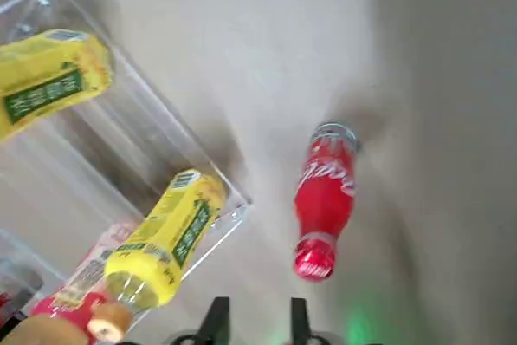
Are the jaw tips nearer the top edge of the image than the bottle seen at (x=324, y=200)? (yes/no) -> No.
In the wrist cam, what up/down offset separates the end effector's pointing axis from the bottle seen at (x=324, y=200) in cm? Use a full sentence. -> In the gripper frame, the vertical correction needed to align with the bottle seen at (x=324, y=200) is 4.3 centimeters up.
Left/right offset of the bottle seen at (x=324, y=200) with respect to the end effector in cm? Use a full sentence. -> In the left-right direction, the bottle seen at (x=324, y=200) is displaced from the claw by 3.9 centimeters right.
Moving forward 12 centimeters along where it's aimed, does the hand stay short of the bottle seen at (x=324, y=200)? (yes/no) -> No
